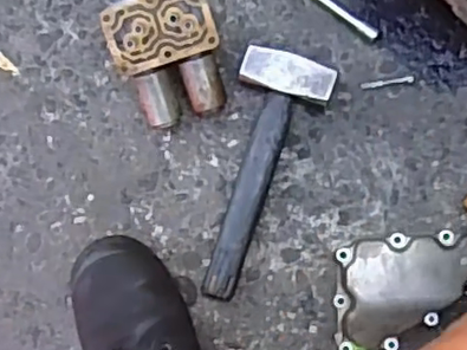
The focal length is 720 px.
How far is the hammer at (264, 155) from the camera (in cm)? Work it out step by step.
Opposite edges: (294, 54), (212, 299)
Real span parallel to the image plane ~ 25.4 cm
Span in the image = sqrt((294 - 212)**2 + (299 - 54)**2) = 258 px
Depth = focal length * real span / span in the image = 720 * 25.4 / 258 = 70.9 cm
